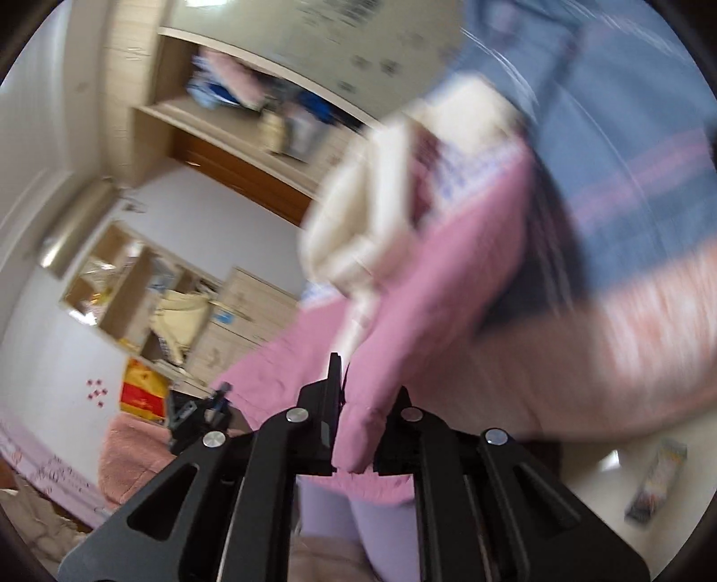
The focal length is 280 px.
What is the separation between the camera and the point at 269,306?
174.6 centimetres

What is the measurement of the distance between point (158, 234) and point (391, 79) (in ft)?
6.888

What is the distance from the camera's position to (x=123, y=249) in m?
1.705

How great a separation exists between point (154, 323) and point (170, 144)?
1694 millimetres

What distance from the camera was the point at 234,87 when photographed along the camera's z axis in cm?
105.6

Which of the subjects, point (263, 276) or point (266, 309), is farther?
point (263, 276)

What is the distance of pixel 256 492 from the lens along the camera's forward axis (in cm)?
4.4

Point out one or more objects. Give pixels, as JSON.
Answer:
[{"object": "floor", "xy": [654, 479]}]

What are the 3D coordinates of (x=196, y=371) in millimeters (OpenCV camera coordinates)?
(-950, 476, 1423)

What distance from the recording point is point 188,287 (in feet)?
6.474

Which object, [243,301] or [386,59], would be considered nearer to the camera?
[386,59]

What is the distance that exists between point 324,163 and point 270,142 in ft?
1.111

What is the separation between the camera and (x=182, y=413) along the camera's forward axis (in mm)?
371

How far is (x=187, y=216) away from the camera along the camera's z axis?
205.9 cm

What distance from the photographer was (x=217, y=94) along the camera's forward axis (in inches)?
46.84

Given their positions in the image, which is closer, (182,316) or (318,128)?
(318,128)

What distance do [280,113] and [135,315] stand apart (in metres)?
1.799

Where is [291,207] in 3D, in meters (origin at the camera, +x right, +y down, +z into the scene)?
(-0.575, -0.775, 2.404)
